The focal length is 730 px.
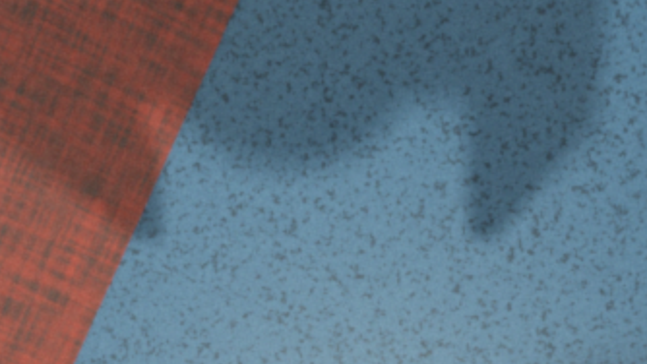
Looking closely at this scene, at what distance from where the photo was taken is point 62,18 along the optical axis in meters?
0.159

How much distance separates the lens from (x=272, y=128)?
163 mm

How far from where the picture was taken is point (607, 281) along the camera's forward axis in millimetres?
168

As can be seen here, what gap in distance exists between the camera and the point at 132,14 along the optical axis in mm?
159

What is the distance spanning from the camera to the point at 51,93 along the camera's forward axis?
161mm

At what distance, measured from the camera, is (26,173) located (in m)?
0.164

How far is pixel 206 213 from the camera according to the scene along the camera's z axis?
16.5 cm

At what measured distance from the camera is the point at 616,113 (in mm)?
163

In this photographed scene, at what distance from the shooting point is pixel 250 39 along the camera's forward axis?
6.32 inches
